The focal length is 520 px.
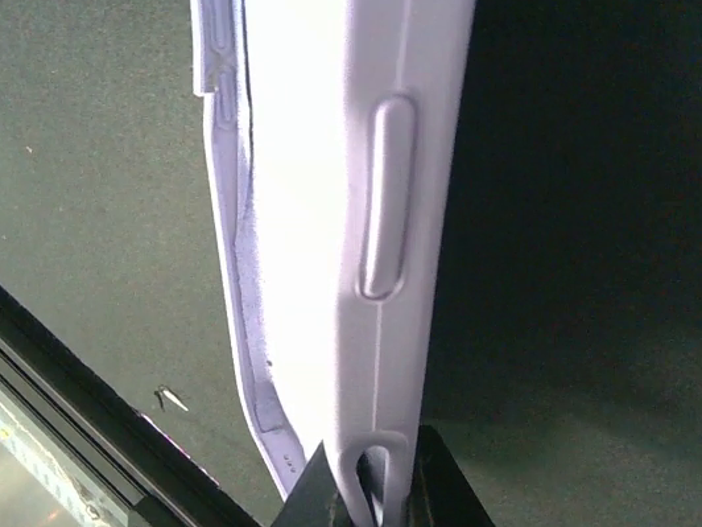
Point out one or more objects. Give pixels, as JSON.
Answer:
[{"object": "lilac case", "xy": [343, 193]}]

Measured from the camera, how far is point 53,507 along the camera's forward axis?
30.2cm

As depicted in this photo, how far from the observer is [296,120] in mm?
86

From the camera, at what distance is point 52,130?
157 mm

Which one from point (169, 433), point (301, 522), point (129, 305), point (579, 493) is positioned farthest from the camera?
point (169, 433)

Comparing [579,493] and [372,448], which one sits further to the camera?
[579,493]

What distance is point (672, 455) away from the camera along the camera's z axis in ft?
0.289

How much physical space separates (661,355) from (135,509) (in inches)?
8.54

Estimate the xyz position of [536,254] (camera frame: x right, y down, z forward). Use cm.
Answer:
(3.2, -0.2, 8.7)

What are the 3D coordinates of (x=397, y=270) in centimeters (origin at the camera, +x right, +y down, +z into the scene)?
(0.5, 0.1, 5.4)

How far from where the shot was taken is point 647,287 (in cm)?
7.9

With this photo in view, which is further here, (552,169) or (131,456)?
(131,456)

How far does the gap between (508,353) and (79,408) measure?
0.204 m

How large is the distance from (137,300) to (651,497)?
0.151 meters

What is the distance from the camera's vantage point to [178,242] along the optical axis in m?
0.144

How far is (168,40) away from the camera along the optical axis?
115 mm

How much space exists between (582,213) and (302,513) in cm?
6.0

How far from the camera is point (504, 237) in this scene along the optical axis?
0.292 ft
